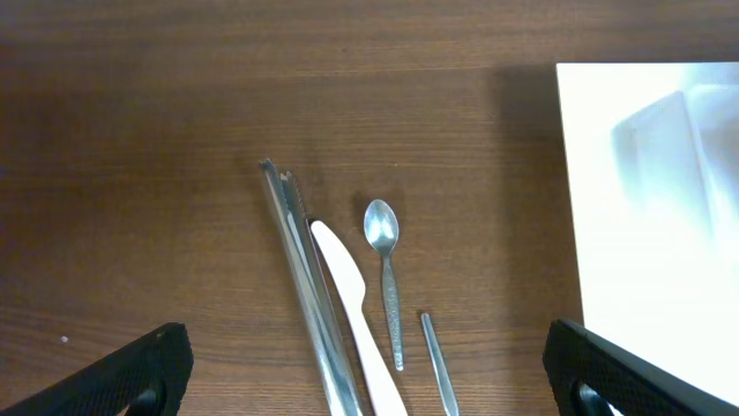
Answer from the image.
[INFO] pixel <426, 230> distance from pixel <171, 363> (inches): 10
[INFO] pixel <307, 357> depth (from camera) (inches): 12
[INFO] Euclidean distance pixel <84, 62> to pixel <120, 302> (inches): 11
[INFO] spatial distance pixel <365, 216> to pixel <307, 357> (inches): 5
[INFO] closer one (pixel <365, 216>, pixel <84, 62>): pixel <365, 216>
[INFO] pixel <457, 282> depth from viewpoint (inches): 12
[INFO] lens-to-pixel <171, 363> distance (inches): 3
